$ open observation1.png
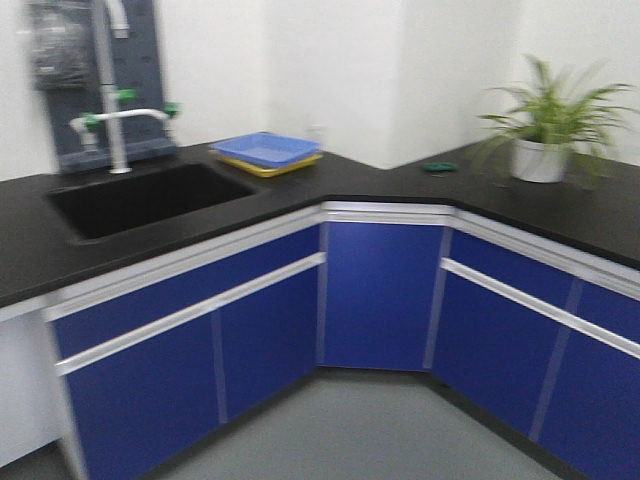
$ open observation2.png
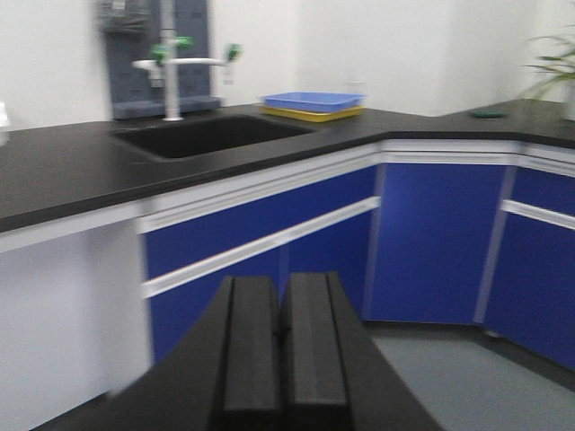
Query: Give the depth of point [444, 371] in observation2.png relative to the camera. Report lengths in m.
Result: Its depth is about 1.43 m.
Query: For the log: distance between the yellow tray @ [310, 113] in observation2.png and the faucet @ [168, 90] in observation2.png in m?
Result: About 0.47 m apart.
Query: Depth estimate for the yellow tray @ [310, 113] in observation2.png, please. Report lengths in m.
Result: Estimated at 1.44 m.
